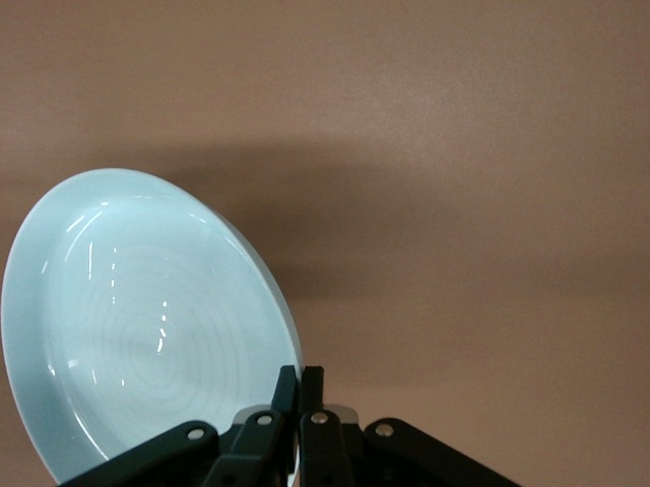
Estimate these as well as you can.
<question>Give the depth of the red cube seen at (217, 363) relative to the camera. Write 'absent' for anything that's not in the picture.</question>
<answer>absent</answer>
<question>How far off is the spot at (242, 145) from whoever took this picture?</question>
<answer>11.0in.</answer>
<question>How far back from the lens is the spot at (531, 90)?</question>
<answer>10.5in.</answer>
